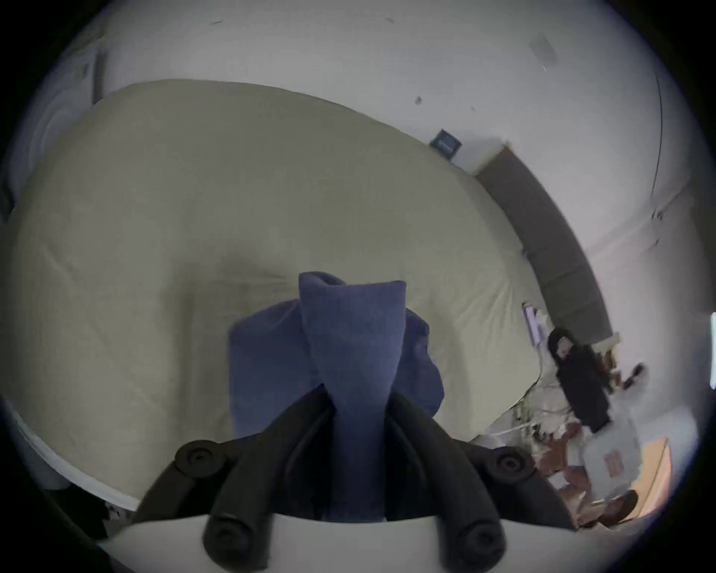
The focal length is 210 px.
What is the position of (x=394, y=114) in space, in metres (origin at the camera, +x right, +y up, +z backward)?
(0.173, 0.828, -0.782)

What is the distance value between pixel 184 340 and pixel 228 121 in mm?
486

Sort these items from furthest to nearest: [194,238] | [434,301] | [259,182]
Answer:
[434,301] > [259,182] > [194,238]

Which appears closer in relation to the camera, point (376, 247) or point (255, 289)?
point (255, 289)

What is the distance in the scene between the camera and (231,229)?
246 millimetres

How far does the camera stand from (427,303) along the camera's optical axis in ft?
1.20

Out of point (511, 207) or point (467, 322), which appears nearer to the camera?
point (467, 322)

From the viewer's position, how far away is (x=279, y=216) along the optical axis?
292mm

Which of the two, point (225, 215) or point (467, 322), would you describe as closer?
point (225, 215)

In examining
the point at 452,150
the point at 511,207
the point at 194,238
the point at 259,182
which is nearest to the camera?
the point at 194,238

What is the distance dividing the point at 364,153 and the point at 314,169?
21.1cm

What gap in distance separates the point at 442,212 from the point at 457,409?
50.1 cm

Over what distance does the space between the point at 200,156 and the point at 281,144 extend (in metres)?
0.17

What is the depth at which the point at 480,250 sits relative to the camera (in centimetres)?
57.6

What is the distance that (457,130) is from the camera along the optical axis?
853 millimetres

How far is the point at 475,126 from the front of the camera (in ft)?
2.69

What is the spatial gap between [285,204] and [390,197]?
25.1 centimetres

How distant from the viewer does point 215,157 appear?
27.5 centimetres

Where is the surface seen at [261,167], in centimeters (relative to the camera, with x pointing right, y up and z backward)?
(-17.4, 21.6, -31.4)

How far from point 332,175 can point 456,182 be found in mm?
662

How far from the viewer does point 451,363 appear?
1.107 ft

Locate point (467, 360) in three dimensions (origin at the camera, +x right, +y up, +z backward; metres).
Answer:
(0.212, -0.141, -0.361)

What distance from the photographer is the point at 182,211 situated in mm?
215
